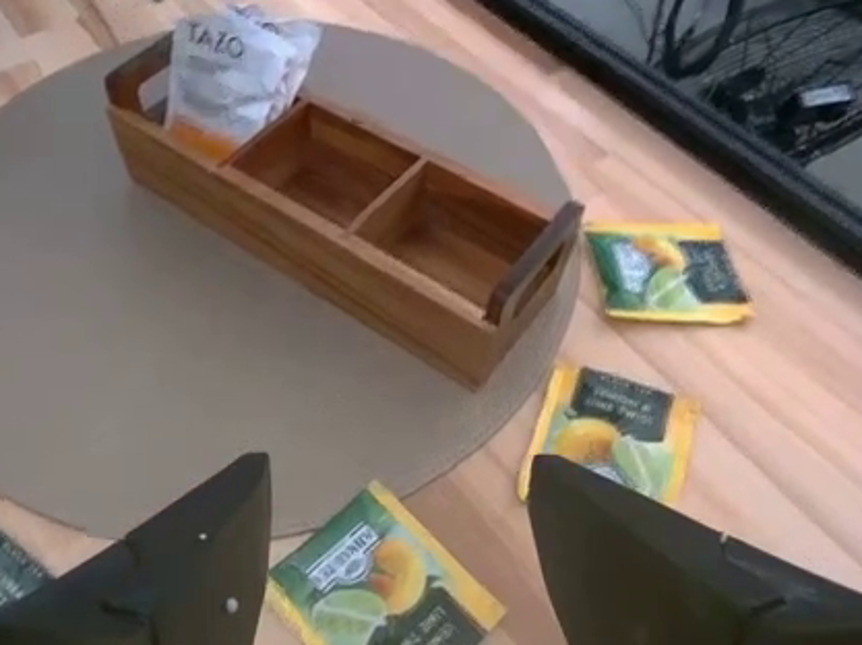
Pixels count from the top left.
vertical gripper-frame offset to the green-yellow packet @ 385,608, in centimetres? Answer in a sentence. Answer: Nudge it 12.5 cm down.
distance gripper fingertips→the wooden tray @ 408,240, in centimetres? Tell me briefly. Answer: Roughly 26.2 cm.
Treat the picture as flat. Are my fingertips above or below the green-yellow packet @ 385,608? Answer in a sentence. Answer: The fingertips appear above the green-yellow packet @ 385,608 in the picture.
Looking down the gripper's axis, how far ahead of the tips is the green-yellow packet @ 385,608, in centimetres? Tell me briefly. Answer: 11.8 cm or so.
